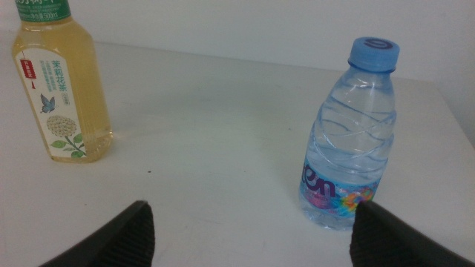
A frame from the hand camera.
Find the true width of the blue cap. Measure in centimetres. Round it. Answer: 3cm
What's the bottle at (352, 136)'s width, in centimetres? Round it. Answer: 6cm
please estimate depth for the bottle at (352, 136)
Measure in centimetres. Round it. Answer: 24cm
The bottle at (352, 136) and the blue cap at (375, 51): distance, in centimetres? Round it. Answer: 6cm
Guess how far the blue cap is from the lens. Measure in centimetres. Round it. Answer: 21cm
